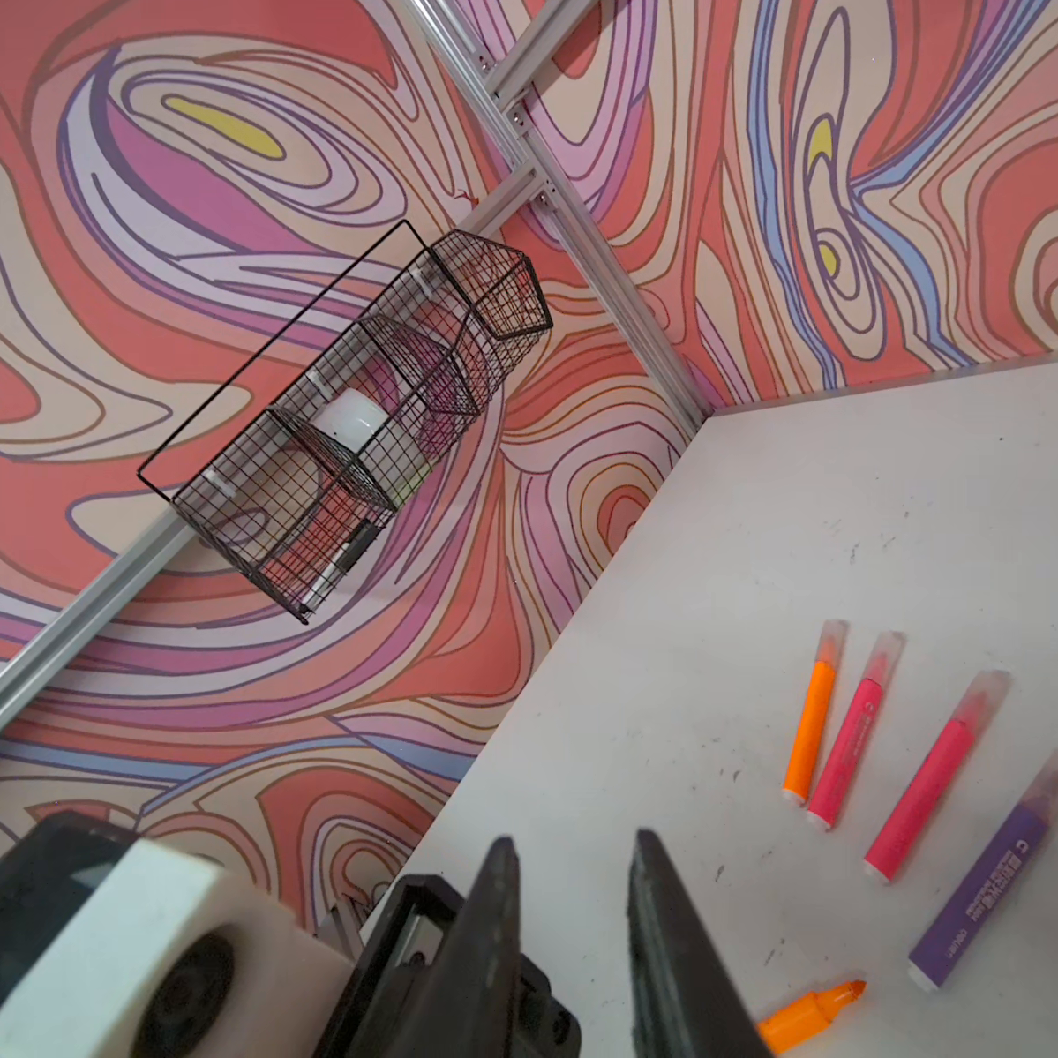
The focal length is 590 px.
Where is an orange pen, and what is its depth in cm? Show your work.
Pixel: (806, 746)
Edges: (793, 802), (834, 621)
Size in pixels = sqrt((834 - 793)**2 + (802 - 621)**2) = 186 px
Physical size ~ 13.6 cm
Depth = focal length * physical size / size in pixels = 590 * 13.6 / 186 = 43.1 cm
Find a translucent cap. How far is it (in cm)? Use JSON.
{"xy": [830, 648], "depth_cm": 44.9}
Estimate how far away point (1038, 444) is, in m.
0.459
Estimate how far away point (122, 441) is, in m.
0.531
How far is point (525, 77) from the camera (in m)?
0.646
